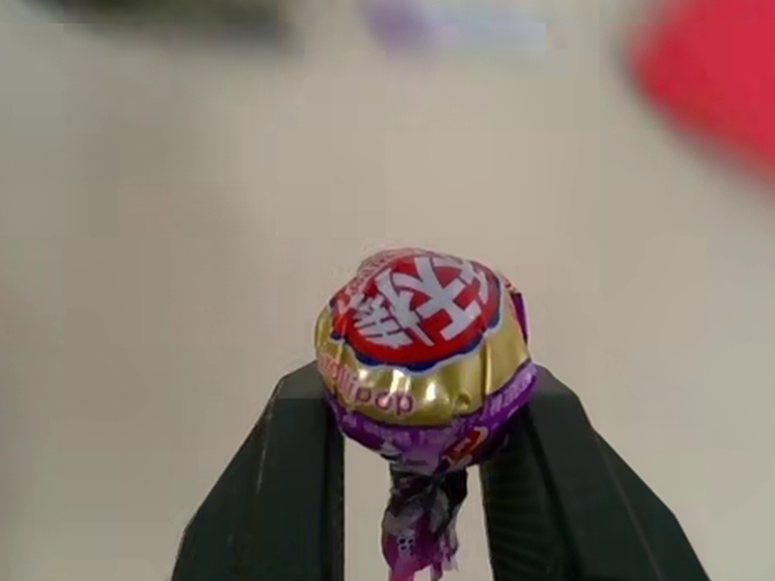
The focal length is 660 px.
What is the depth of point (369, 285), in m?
0.079
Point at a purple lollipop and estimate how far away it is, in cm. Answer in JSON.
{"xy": [424, 357], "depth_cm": 7.1}
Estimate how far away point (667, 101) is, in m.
0.442
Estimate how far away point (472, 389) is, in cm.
7.2
